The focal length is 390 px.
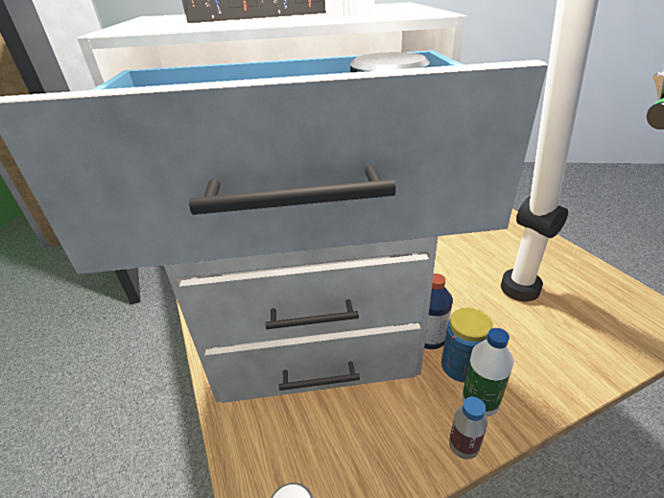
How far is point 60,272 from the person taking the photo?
2.362m

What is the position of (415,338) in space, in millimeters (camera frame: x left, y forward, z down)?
(-137, 642, 147)

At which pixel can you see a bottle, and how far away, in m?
(468, 428), 0.549 m

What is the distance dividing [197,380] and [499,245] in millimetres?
802

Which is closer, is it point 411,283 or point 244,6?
point 244,6

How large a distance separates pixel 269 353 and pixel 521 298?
566 millimetres

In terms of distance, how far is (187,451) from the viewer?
1.420 meters

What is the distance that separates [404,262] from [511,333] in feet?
1.266

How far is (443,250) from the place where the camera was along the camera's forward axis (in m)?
1.032

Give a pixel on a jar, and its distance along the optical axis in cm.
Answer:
(463,341), 64.3 cm

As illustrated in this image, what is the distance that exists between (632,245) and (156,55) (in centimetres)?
266.6

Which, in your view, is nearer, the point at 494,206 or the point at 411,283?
the point at 494,206

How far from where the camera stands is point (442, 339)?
2.480ft

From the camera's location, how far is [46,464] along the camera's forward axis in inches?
55.59

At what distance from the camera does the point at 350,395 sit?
2.269 ft

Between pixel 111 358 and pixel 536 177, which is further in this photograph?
pixel 111 358

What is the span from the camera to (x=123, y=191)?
0.273 metres

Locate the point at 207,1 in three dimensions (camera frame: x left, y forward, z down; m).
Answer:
(0.135, 0.442, -0.270)

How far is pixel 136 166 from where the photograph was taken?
0.264 m
